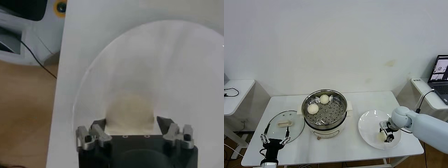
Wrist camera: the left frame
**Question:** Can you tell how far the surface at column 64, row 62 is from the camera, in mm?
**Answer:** About 245 millimeters.

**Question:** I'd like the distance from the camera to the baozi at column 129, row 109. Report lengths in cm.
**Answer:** Looks like 25.9 centimeters.

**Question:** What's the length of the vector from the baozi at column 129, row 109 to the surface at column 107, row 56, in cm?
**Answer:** My estimate is 9.8 centimeters.

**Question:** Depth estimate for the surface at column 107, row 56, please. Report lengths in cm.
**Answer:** Roughly 22.8 centimeters from the viewpoint.

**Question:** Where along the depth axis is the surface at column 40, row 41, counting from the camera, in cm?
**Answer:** The surface at column 40, row 41 sits about 75.6 centimeters away.

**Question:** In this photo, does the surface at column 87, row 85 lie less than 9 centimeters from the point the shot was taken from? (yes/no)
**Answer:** No.

